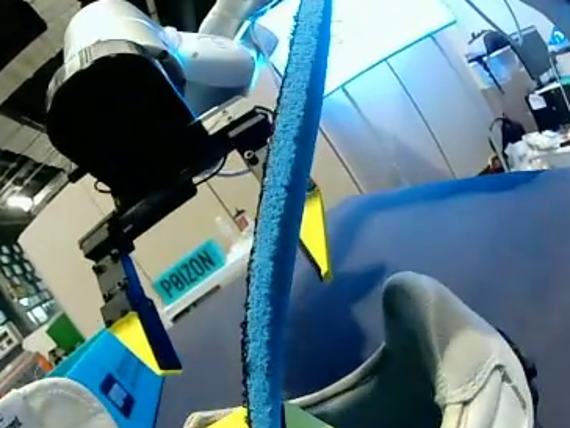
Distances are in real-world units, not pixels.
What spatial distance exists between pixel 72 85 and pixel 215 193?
2.089 meters

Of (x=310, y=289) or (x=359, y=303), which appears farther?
(x=310, y=289)

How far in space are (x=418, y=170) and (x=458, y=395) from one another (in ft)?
8.147

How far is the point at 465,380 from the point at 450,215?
1.334ft

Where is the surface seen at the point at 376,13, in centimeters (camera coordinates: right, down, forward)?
(53.7, -121.3, 165.4)

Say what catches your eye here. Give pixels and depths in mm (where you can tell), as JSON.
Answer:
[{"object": "shoe", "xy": [470, 427], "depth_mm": 68}, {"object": "insole", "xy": [282, 207]}]

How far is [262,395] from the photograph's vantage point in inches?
2.74

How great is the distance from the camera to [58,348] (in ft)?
11.617

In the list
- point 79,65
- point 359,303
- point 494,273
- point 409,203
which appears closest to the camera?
point 79,65

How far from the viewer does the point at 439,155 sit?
7.778ft

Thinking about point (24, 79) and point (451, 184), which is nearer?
point (451, 184)

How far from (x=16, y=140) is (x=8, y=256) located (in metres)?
1.993

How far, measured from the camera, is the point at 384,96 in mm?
2238

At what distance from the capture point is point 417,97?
2301 millimetres

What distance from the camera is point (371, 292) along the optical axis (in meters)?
0.378

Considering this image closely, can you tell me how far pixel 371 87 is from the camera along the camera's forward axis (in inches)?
87.14

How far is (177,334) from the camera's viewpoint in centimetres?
75.0

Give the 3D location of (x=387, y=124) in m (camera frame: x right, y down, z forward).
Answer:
(0.730, -0.662, 2.257)
